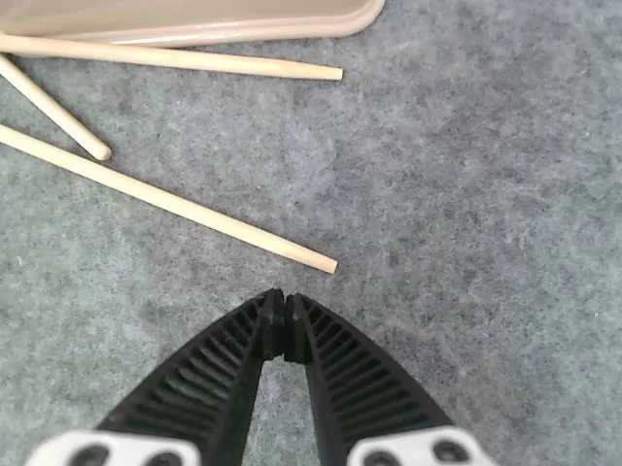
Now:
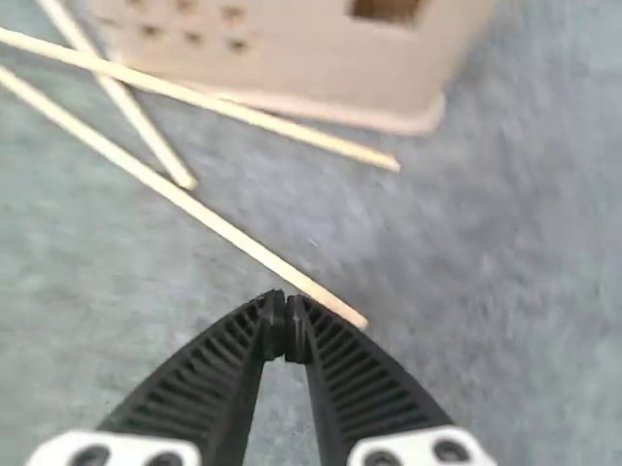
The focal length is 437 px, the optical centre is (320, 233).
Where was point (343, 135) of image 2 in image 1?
[269, 53]
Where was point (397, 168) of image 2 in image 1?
[341, 77]
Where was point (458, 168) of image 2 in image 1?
[414, 60]
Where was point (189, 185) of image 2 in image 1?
[104, 155]
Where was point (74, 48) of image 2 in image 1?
out of view
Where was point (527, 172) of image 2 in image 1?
[499, 45]
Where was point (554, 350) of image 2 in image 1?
[568, 249]
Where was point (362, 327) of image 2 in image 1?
[331, 270]
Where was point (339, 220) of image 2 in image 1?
[285, 155]
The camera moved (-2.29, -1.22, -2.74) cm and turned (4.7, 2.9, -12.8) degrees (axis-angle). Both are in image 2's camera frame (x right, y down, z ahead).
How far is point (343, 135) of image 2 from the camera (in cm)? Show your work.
Same point in image 1: (269, 53)
Lens distortion: small
Without the rotation = (269, 53) rotated by (-4.7, -2.9, 12.8) degrees = (285, 84)
Disparity in x = 285 - 343 = -58 px
Pixels from centre = 285 - 320 = -35 px
Depth = (focal length * move right - pixels from centre * move ahead) / disparity = (437 * (-2.29) - (-35) * (-2.74)) / (-58) = (-1000.73 - 95.9) / (-58) = -1096.63 / (-58) = 18.9 cm
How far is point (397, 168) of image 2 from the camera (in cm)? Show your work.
Same point in image 1: (341, 77)
Lens distortion: small
Without the rotation = (341, 77) rotated by (-4.7, -2.9, 12.8) degrees = (348, 122)
Disparity in x = 348 - 397 = -49 px
Pixels from centre = 348 - 320 = 28 px
Depth = (focal length * move right - pixels from centre * move ahead) / disparity = (437 * (-2.29) - 28 * (-2.74)) / (-49) = (-1000.73 - (-76.72)) / (-49) = -924.01 / (-49) = 18.9 cm
